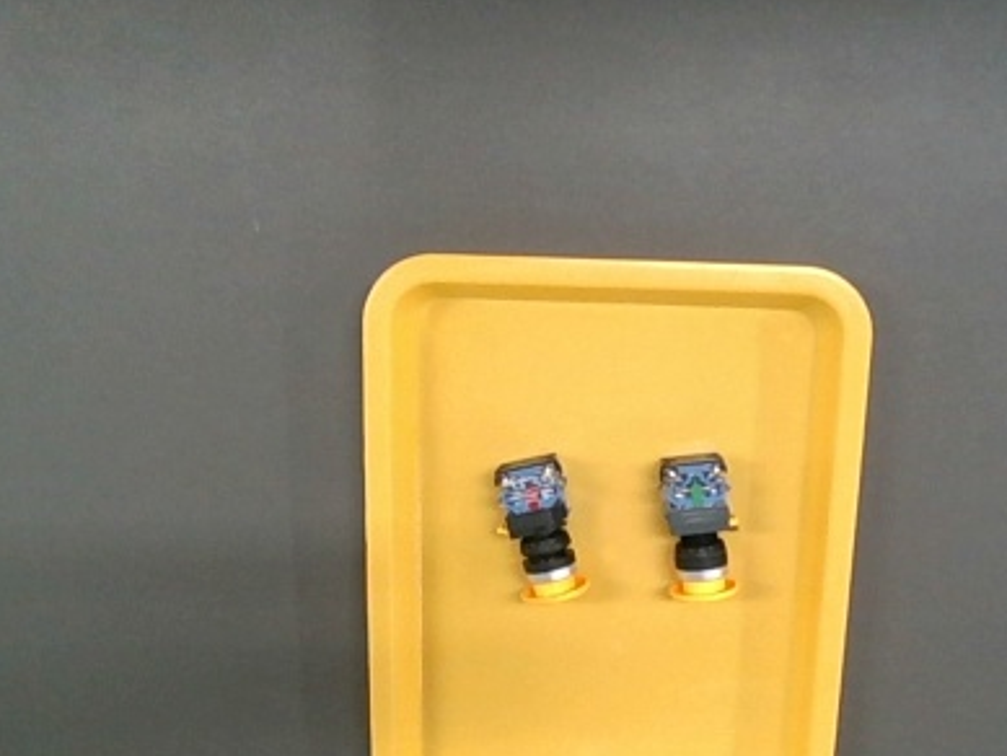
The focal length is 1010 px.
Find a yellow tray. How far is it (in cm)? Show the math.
Pixel: (612, 715)
Edges: (369, 543), (850, 558)
Size in the image = sqrt((850 - 369)^2 + (558 - 543)^2) = 481 px
Physical size ≈ 26.2 cm
Distance = focal length * physical size / size in the image = 1010 * 26.2 / 481 = 55.0 cm
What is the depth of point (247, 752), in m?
0.61
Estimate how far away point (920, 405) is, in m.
0.55
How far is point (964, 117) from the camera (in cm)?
51.7
